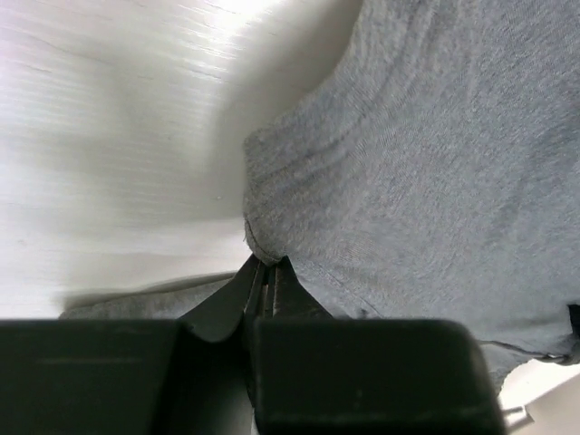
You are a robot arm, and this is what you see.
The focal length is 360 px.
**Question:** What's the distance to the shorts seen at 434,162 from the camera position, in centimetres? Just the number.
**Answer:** 17.0

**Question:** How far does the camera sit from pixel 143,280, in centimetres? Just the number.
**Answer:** 18.1

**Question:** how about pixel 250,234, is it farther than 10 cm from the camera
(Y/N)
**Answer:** Y

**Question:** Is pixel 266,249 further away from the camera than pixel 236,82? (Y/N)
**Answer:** Y

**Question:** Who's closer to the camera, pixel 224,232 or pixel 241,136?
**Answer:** pixel 241,136

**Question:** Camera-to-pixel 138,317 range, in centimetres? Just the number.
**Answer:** 18.2

